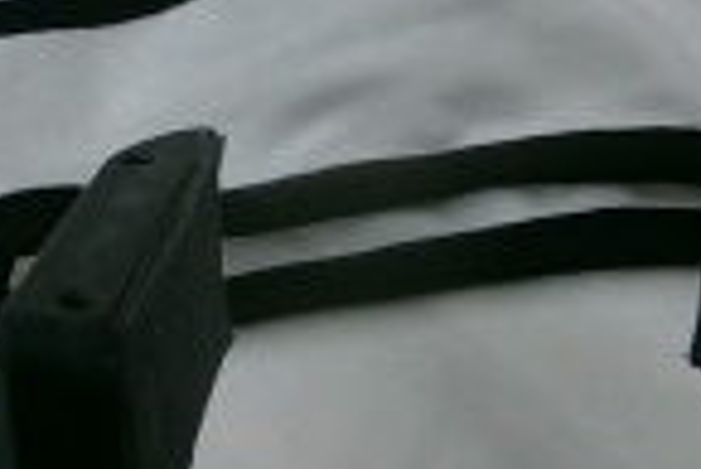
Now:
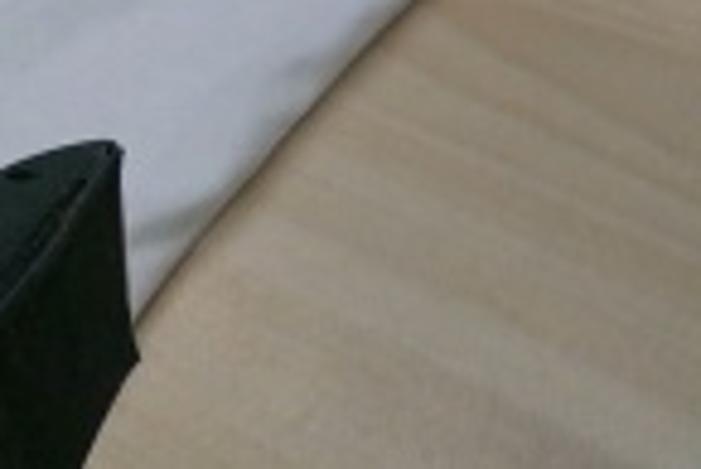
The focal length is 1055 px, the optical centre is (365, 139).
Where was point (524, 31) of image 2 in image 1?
out of view
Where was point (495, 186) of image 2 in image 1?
out of view
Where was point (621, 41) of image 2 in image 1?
out of view
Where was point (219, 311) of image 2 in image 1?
out of view
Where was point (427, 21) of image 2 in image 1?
out of view
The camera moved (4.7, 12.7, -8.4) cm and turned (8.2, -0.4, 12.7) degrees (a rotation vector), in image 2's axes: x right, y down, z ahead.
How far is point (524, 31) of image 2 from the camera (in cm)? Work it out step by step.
Same point in image 1: out of view, so can't triangulate
Depth by eye ≈ 18.5 cm
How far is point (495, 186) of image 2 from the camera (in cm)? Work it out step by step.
Same point in image 1: out of view, so can't triangulate
Depth by eye ≈ 16.7 cm
